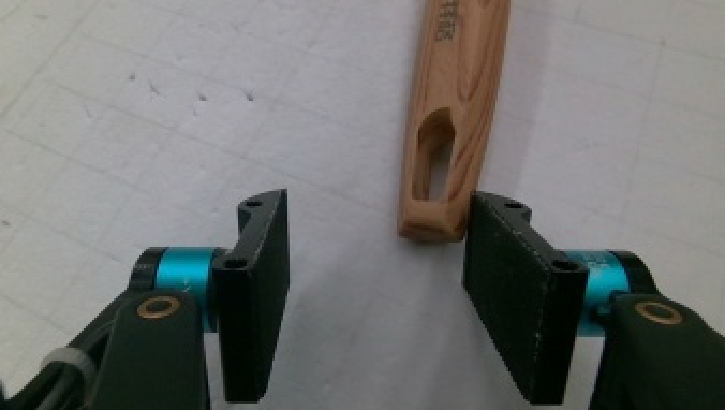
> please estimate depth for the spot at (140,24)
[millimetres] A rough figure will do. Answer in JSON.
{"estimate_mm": 150}
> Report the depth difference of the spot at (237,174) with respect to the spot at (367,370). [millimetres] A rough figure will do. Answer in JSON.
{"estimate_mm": 21}
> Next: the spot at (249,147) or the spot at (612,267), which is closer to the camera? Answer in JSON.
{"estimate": "spot at (612,267)"}
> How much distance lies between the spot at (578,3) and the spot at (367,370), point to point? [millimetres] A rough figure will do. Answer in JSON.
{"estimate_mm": 127}
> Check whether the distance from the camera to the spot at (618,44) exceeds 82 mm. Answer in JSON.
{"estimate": true}
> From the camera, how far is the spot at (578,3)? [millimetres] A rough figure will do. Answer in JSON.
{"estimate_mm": 148}
